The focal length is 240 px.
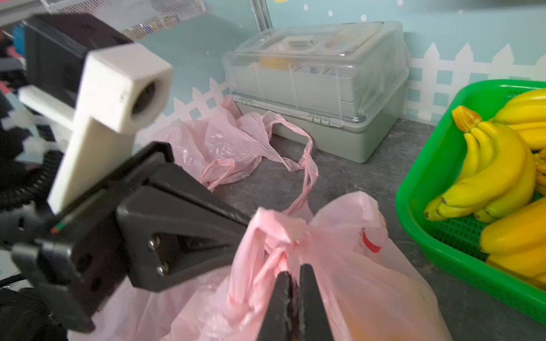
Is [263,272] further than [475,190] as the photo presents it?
No

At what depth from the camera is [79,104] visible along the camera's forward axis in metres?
0.110

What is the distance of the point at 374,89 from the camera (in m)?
0.421

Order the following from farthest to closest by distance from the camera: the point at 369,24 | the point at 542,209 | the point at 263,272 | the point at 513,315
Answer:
the point at 369,24, the point at 513,315, the point at 542,209, the point at 263,272

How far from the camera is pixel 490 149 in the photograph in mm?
340

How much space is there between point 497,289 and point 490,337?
5.4 centimetres

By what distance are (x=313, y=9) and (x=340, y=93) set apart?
1.158 ft

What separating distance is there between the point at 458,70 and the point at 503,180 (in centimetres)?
28.1

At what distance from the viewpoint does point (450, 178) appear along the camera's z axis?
0.391 metres

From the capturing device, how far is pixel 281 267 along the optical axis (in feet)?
0.398

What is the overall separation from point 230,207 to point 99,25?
0.357ft

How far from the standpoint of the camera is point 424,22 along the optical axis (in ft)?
1.490

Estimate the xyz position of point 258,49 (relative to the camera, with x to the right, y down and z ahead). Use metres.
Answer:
(-0.031, -0.268, 0.556)

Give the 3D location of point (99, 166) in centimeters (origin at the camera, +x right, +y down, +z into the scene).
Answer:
(-9.7, -0.2, 14.3)

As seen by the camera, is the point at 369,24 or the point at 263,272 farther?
the point at 369,24

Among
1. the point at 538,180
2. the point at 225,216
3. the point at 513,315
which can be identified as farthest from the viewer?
the point at 538,180

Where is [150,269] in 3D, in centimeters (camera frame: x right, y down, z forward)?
(-7.4, 5.6, 15.7)

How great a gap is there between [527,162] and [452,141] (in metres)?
0.100

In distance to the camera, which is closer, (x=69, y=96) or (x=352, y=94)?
(x=69, y=96)

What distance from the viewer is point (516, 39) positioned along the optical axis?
1.214ft

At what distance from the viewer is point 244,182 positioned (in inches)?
22.81

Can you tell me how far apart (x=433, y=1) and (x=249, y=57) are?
39.8cm

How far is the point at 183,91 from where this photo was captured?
0.698 meters
